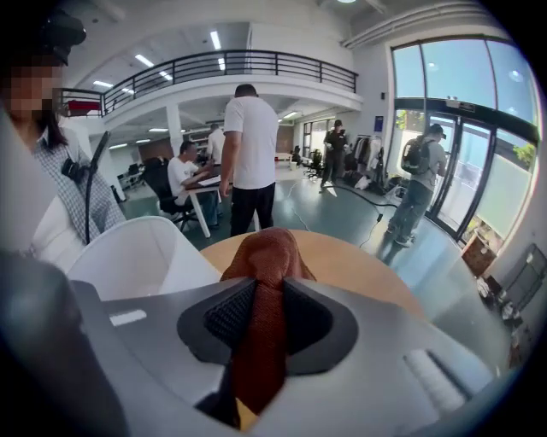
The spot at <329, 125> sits 4.52 m from the camera.
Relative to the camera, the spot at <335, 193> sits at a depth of 2.99 m.
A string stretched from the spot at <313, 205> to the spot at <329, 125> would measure 4.41 m.
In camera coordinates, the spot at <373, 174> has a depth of 2.96 m.
